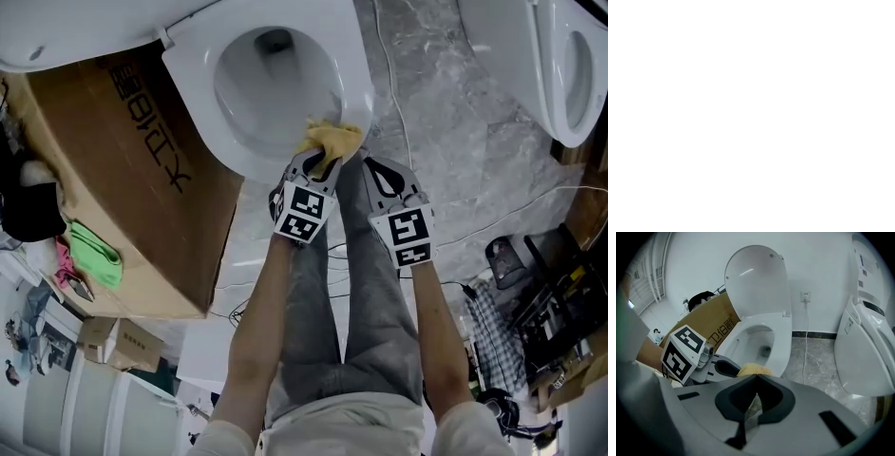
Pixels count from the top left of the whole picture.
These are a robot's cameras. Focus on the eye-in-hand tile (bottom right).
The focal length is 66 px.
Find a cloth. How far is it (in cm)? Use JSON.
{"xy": [752, 369], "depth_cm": 15.8}
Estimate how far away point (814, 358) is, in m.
0.49
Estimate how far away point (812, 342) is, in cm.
60.4
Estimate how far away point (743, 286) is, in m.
0.30
